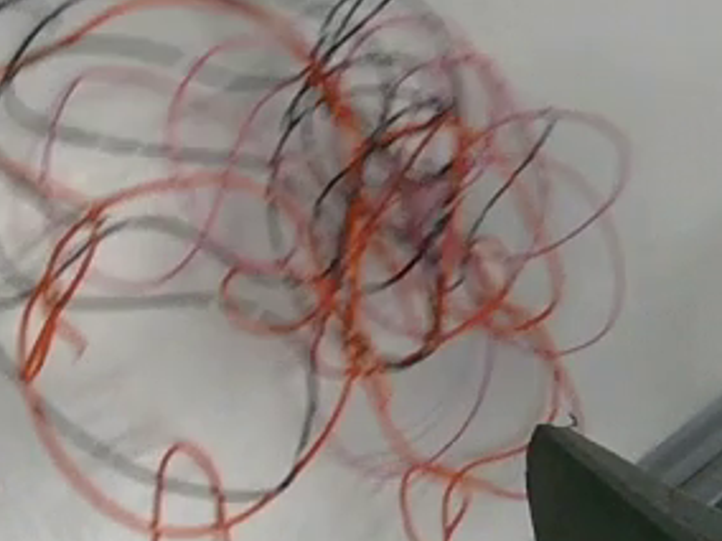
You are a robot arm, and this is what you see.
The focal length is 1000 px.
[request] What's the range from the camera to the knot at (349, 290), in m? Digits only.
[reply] 0.351
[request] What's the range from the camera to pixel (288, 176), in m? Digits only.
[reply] 0.340
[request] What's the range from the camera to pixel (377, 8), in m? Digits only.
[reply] 0.363
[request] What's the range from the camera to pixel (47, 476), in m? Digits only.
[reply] 0.289
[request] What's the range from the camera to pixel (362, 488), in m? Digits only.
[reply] 0.352
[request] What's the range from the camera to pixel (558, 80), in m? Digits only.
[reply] 0.410
